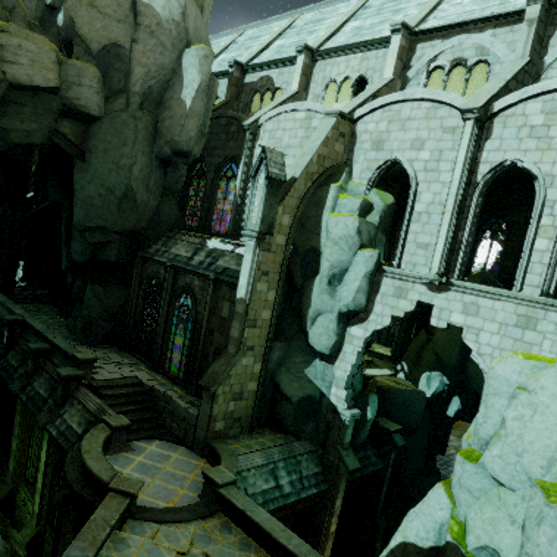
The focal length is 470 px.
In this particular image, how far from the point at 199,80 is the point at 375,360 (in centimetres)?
2336

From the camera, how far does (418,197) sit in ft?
66.0

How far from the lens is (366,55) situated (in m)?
26.1

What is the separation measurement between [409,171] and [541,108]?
15.5 ft

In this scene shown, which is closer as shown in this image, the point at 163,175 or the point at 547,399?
the point at 547,399

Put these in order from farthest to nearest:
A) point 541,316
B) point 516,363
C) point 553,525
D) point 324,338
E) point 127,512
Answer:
point 324,338
point 541,316
point 127,512
point 516,363
point 553,525

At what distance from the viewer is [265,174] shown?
747 inches

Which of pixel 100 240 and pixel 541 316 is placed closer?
pixel 541 316

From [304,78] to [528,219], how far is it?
16.8 m

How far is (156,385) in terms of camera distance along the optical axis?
2213 cm

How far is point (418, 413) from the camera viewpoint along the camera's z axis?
29904 mm

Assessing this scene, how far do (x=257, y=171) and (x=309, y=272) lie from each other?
202 inches

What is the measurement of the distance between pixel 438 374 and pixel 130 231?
2167cm

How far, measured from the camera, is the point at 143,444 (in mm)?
19319

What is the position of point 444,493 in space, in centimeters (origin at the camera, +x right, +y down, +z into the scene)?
(424, 565, 1302)

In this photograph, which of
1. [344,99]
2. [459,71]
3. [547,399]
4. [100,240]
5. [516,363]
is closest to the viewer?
[547,399]

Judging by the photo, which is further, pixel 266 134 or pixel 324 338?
pixel 266 134

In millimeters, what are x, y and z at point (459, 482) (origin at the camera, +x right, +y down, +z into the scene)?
(4501, 5236, 12729)

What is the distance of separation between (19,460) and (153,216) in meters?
15.1

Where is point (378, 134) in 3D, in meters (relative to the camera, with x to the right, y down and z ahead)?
(4.16, -6.27, 21.50)

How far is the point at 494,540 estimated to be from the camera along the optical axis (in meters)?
11.5

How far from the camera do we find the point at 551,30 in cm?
2077

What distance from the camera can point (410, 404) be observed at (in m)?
29.6
